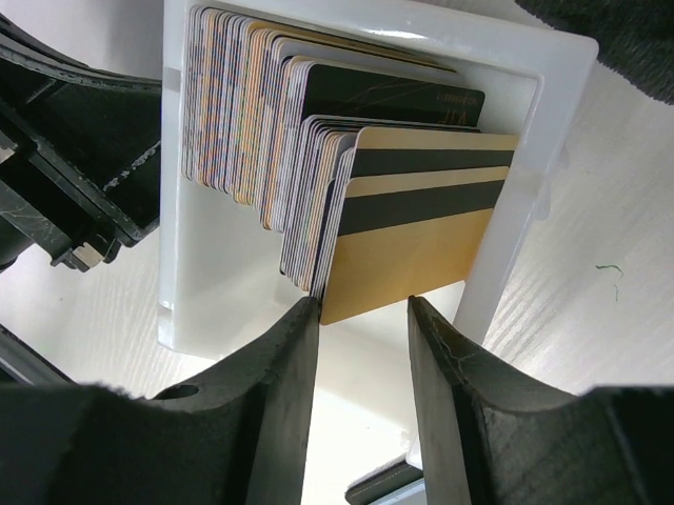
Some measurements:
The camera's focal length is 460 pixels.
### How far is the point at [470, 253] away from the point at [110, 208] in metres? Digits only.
0.143

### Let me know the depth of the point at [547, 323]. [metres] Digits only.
0.201

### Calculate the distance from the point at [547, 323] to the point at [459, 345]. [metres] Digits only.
0.124

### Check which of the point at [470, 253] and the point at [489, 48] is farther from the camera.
point at [470, 253]

